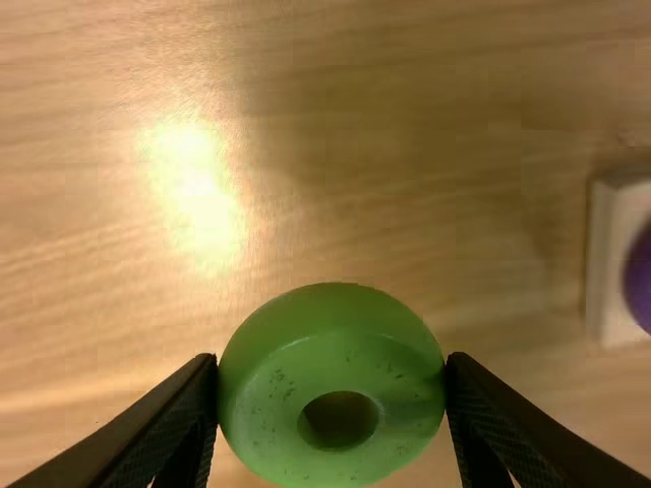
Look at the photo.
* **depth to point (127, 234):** 6in
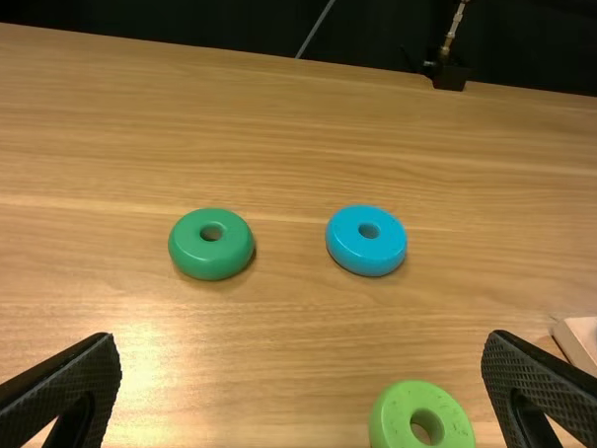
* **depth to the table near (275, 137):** 16in
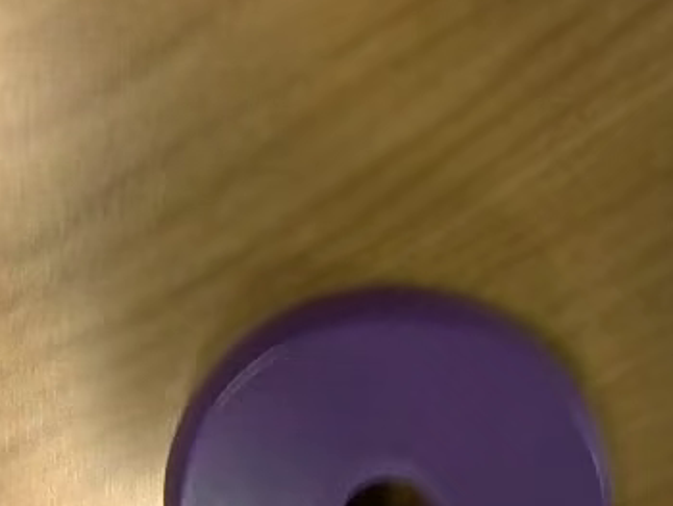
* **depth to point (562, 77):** 5in
